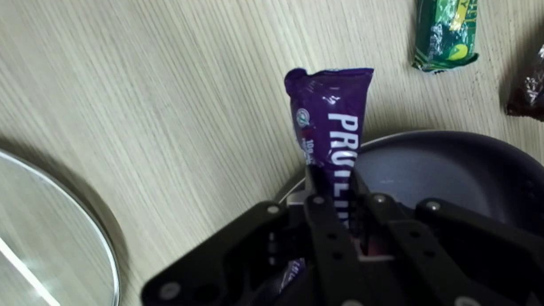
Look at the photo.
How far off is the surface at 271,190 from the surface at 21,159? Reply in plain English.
Approximately 20.7 centimetres.
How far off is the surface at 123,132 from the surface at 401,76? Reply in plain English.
Approximately 23.9 centimetres.
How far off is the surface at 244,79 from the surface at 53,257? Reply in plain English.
Approximately 24.3 centimetres.
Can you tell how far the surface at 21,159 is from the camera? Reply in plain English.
About 26.2 centimetres.
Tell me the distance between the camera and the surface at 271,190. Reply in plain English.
29.7 centimetres.
